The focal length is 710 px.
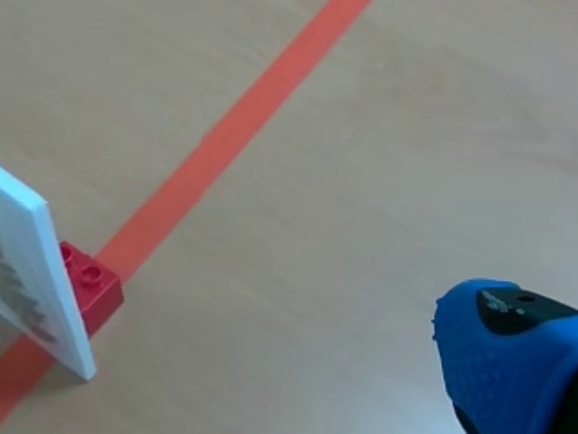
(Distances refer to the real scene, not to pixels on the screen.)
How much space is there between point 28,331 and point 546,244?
0.23 m

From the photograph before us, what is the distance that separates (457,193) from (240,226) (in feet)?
0.33

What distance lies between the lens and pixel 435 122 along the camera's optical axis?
1.199ft

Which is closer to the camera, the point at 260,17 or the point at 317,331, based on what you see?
the point at 317,331

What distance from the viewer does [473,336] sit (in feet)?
0.34

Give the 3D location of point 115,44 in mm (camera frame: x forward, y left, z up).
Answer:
(389, 95, 94)

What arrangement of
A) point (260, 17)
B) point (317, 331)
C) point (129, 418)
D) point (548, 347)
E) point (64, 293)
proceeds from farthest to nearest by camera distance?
point (260, 17) → point (317, 331) → point (129, 418) → point (64, 293) → point (548, 347)

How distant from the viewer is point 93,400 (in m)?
0.28

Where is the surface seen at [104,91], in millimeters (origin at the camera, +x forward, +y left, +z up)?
(370, 96, 65)

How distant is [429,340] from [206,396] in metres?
0.10

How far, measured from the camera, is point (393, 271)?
318 millimetres

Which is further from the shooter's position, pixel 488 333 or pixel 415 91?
pixel 415 91

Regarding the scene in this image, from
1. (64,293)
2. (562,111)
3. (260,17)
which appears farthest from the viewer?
(260,17)

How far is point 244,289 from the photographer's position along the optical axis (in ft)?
1.02

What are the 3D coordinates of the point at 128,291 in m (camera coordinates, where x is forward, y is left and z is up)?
(0.306, 0.071, -0.033)

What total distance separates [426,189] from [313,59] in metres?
0.10

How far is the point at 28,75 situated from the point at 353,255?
19.8 cm

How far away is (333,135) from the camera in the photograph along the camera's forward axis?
1.177 ft

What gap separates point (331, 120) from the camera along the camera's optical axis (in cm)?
36.4

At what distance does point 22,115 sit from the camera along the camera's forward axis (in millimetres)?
360

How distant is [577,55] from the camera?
39.4cm

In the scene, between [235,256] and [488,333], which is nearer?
[488,333]

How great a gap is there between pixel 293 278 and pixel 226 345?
0.04 meters
